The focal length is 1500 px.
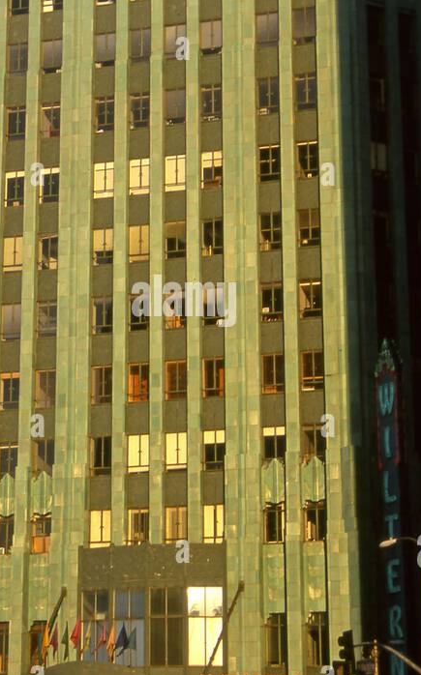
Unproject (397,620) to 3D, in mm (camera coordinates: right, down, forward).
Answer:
(8522, 12921, 68335)

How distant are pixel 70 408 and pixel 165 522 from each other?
8.06 meters

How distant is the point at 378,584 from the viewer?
2927 inches

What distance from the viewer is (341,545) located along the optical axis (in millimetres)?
74253

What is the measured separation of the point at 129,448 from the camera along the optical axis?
258ft

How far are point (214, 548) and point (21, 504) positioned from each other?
34.6 ft

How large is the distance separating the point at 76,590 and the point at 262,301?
18.0 meters

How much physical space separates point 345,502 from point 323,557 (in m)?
2.98

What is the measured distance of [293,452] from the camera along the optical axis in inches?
3007

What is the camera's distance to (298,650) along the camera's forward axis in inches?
2881

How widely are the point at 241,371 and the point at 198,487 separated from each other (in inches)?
255

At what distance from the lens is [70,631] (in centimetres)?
7505

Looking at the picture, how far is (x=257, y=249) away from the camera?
79.8 metres

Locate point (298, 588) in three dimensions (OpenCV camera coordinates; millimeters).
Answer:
(4382, 12502, 74454)

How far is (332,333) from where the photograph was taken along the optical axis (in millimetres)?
77625

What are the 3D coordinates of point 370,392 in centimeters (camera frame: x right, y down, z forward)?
(820, 281, 7695)

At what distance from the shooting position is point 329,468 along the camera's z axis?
247ft

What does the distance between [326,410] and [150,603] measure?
43.6ft
